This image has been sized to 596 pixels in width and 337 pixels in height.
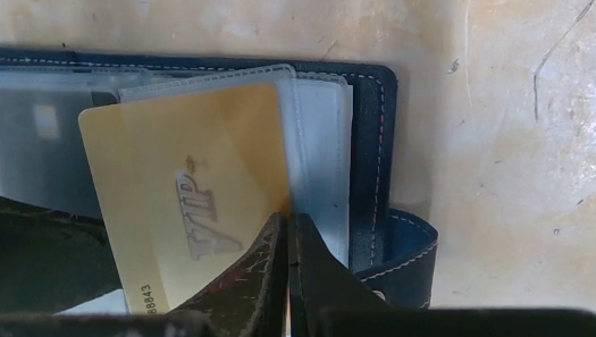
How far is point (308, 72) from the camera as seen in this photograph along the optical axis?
0.450 feet

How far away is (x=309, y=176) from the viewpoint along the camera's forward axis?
143 mm

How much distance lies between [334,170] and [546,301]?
73 mm

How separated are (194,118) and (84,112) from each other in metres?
0.031

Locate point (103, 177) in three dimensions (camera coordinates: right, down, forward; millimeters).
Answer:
(-57, 3, 144)

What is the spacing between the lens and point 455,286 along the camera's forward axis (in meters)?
0.149

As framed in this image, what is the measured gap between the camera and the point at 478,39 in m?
0.123

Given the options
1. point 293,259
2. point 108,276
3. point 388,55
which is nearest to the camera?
point 293,259

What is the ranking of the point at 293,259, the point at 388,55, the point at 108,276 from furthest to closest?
the point at 108,276 > the point at 388,55 > the point at 293,259

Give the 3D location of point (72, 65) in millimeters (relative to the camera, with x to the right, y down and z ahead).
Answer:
(-73, -33, 158)

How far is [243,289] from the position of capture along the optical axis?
87mm

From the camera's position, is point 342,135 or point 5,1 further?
point 5,1

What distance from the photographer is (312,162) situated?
0.464ft

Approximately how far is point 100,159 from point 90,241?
2.5 cm

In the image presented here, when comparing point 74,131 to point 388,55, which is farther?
point 74,131

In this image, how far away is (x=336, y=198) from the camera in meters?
0.144

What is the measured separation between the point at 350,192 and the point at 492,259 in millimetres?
46

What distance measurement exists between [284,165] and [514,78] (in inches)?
2.59

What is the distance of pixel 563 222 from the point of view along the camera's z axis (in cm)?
13.2

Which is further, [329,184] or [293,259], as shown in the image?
[329,184]

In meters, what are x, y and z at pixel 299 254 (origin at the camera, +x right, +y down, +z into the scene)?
(0.000, 0.019, 0.108)

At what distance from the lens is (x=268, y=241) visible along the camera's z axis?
116mm

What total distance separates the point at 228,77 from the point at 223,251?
0.176 feet
